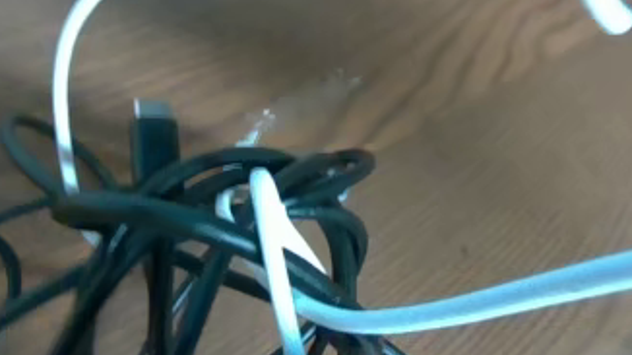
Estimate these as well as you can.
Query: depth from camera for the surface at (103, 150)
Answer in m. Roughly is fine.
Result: about 0.29 metres
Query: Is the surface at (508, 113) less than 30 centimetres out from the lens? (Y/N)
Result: N
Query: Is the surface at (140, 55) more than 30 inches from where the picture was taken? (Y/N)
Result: N
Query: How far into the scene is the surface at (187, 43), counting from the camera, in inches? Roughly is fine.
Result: about 13 inches
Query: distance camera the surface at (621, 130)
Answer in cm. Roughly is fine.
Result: about 49 centimetres
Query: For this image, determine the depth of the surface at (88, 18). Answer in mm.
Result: about 322 millimetres
